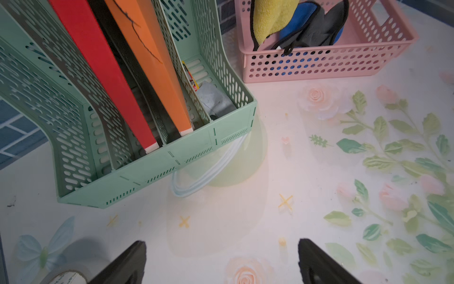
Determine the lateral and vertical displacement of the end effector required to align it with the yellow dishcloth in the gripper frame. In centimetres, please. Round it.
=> right 8 and up 16
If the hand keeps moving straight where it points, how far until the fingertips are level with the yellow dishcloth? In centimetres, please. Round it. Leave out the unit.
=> 26
